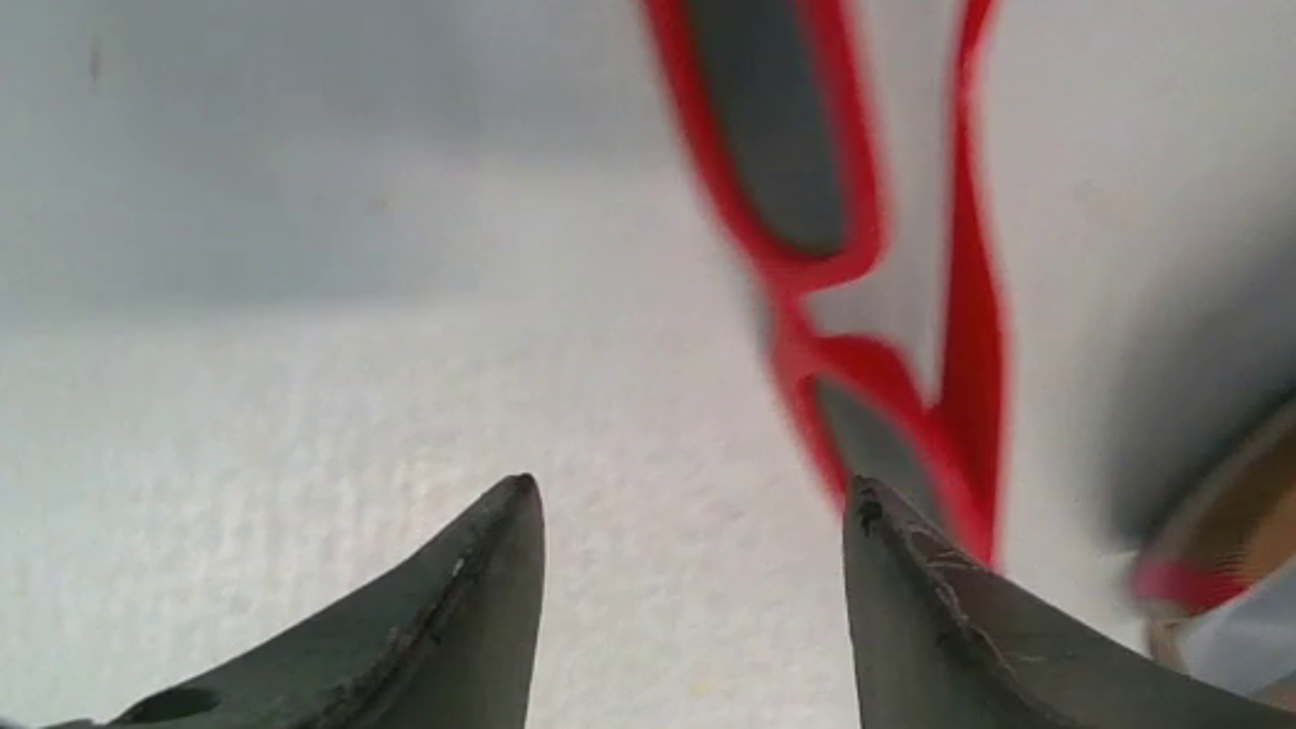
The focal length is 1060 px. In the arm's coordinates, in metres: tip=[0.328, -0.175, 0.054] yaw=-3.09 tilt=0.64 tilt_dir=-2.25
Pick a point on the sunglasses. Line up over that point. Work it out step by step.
Sunglasses: pixel (772, 121)
Where the gripper would land: (576, 378)
Gap right in the picture ≈ 0.024 m
Gap up in the picture ≈ 0.047 m
Picture right, in the arm's axes = (cos(yaw), sin(yaw)) = (cos(-3.09), sin(-3.09)) = (-0.999, -0.052)
Picture up, in the arm's axes = (-sin(yaw), cos(yaw)) = (0.052, -0.999)
Move = gap right × picture right + gap up × picture up = 0.024 × (-0.999, -0.052) + 0.047 × (0.052, -0.999) = (-0.022, -0.048) m
New position = tip + move = (0.328, -0.175) + (-0.022, -0.048) = (0.306, -0.223) m
Distance to move = √((-0.022)² + (-0.048)²) = 0.053 m
Lined up to begin with (within 0.02 m)? 0.053 ≥ 0.02, so no
